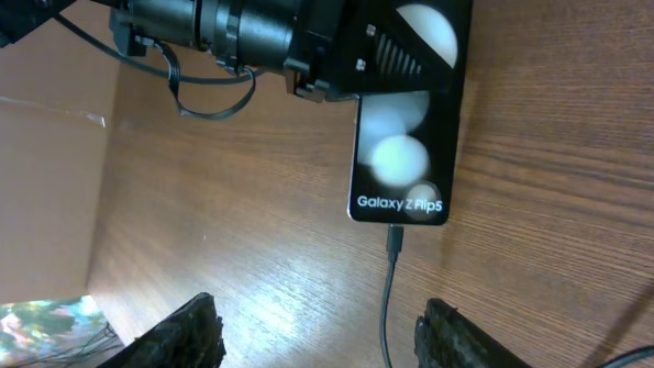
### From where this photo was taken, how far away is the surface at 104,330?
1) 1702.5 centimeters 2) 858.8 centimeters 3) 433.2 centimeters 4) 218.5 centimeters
4

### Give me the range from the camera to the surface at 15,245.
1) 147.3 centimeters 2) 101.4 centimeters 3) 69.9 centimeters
3

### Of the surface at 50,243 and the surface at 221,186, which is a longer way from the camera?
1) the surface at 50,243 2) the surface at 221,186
1

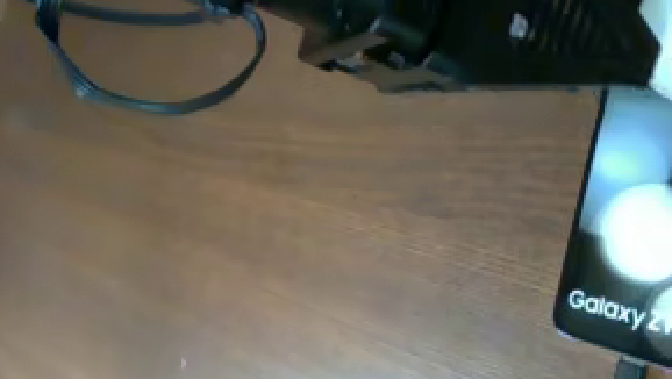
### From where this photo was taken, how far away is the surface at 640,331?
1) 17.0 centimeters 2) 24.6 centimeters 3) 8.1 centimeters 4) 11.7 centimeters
2

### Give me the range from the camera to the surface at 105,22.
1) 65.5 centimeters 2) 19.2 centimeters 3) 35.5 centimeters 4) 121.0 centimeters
1

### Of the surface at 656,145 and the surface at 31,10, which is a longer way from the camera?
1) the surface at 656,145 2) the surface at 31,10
2

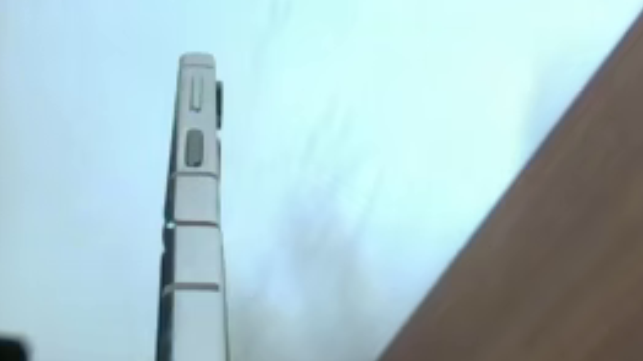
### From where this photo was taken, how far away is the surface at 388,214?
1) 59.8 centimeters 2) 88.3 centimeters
1

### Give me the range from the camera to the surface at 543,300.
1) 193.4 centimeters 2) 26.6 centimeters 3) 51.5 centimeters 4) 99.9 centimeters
3

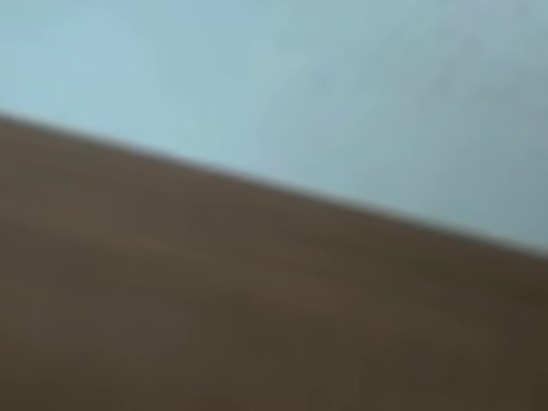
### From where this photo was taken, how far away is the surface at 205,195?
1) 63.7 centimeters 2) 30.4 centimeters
1

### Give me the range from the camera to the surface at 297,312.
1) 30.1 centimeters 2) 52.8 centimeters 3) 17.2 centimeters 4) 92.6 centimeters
2

